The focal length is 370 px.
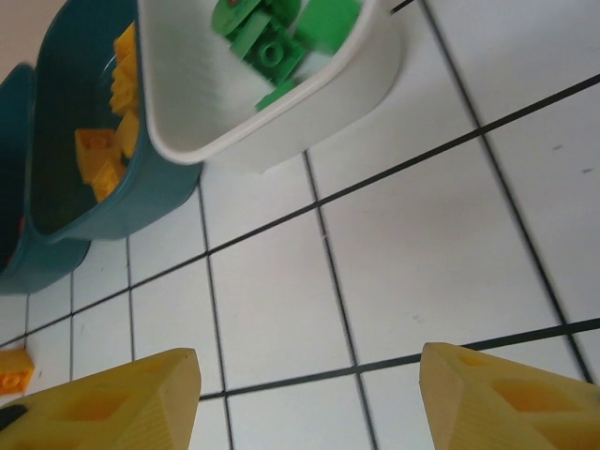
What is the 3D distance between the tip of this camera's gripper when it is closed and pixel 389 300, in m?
0.115

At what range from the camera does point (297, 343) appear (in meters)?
0.224

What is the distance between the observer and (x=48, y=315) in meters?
0.400

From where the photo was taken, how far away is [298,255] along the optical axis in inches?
9.27

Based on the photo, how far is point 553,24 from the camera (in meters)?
0.178

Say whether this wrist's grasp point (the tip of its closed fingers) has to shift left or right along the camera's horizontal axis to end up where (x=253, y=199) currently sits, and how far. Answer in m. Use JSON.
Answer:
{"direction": "left", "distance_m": 0.035}

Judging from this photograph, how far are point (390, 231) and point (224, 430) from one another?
0.169 meters

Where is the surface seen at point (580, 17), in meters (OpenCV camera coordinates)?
(0.132, -0.099, 0.172)

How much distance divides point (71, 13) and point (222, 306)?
12.96 inches

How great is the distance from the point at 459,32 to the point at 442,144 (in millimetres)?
65

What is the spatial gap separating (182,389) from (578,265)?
164 mm

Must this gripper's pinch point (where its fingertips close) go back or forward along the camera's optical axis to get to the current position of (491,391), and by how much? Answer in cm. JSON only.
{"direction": "back", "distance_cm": 2.8}

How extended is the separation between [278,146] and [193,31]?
0.526 ft

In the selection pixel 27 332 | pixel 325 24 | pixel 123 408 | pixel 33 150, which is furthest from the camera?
pixel 27 332

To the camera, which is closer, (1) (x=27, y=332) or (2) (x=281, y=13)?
(2) (x=281, y=13)

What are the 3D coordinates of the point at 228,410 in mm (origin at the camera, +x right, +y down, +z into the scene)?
(-47, 120, 244)

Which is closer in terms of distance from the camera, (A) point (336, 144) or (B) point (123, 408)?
(B) point (123, 408)

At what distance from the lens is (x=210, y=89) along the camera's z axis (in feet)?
0.968

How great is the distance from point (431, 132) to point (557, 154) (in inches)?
2.36

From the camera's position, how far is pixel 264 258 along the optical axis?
0.250 meters

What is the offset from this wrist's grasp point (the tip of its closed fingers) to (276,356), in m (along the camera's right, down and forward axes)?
(-0.017, 0.045, 0.138)

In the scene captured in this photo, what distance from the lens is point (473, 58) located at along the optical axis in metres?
0.196

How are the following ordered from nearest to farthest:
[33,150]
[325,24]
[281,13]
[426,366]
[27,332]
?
1. [426,366]
2. [325,24]
3. [281,13]
4. [33,150]
5. [27,332]

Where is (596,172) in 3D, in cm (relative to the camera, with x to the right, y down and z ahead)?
(12.8, -2.5, 15.8)

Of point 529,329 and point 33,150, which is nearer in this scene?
point 529,329

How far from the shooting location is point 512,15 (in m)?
0.189

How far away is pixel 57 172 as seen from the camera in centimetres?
34.4
